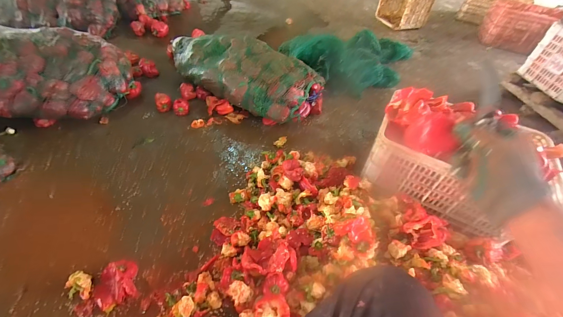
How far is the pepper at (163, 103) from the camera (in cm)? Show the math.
Endpoints: (163, 93), (163, 112)
Actual size ≈ 9.4 cm
Size in the image = 112 - 93 = 19 px
Focal length ≈ 260 px
Depth = focal length · actual size / size in the image = 260 · 9.4 / 19 = 128.6 cm
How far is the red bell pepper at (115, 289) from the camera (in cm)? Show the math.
Endpoints: (110, 262), (110, 311)
Actual size ≈ 13.6 cm
Size in the image = 311 - 262 = 49 px
Depth = focal length · actual size / size in the image = 260 · 13.6 / 49 = 72.2 cm
